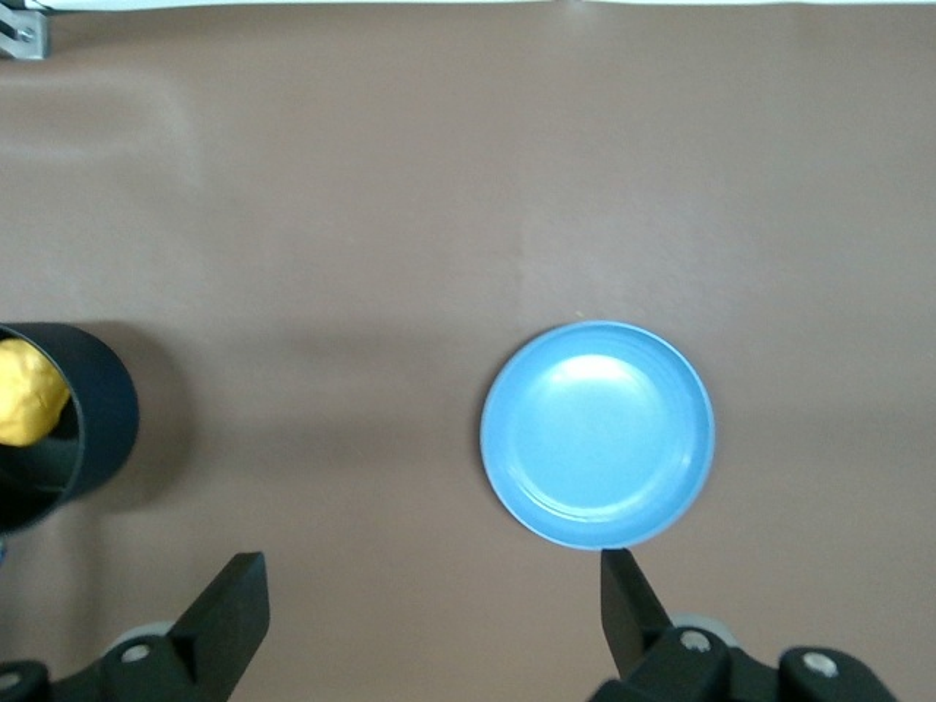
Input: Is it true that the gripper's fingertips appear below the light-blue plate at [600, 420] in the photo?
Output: Yes.
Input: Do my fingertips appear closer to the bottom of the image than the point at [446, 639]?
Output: No.
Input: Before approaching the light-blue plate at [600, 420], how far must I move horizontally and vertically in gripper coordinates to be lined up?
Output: Right: 12.6cm, down: 3.7cm.
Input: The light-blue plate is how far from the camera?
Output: 49.5cm.
